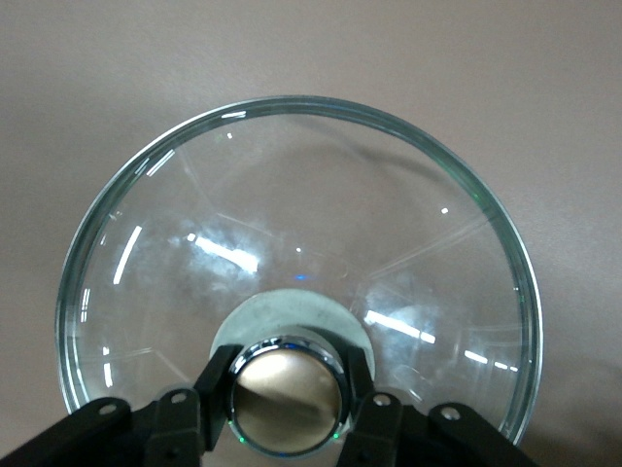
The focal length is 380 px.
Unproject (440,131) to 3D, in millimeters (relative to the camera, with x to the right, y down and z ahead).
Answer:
(84, -70, 248)

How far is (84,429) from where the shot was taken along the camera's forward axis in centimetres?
9.8

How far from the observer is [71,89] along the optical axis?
0.26 metres

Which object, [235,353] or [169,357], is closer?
[235,353]

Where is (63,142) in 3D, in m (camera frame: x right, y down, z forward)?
(-0.180, -0.068, 0.268)

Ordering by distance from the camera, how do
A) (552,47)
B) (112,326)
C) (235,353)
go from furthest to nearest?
(552,47), (112,326), (235,353)

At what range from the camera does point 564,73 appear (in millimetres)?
238

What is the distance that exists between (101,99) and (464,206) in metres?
0.26

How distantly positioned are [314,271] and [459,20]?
0.18 m

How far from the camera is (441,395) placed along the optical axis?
0.775ft

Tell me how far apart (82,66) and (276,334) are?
24.8cm

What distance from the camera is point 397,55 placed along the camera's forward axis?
0.24 m

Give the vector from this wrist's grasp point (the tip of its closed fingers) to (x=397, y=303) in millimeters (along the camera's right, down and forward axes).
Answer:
(64, -20, 80)

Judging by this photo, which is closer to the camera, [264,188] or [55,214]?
[264,188]

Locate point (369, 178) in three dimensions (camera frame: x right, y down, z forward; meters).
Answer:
(0.038, -0.040, 0.255)

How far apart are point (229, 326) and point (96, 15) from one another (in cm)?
24.3

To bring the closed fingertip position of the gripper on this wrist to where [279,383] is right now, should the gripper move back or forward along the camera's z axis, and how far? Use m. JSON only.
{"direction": "back", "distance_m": 0.035}

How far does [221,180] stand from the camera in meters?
0.24

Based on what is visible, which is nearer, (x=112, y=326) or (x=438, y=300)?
(x=112, y=326)

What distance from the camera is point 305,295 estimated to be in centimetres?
15.2

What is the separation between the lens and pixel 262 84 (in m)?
0.25

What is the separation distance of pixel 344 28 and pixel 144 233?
0.594ft

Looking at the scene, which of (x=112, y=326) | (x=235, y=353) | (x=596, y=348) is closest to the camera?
(x=235, y=353)

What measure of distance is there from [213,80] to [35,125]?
135 millimetres

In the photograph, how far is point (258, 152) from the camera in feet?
0.79

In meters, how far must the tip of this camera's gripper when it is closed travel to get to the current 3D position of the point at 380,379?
0.10

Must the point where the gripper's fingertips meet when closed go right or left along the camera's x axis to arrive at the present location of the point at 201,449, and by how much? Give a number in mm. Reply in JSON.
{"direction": "left", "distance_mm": 17}
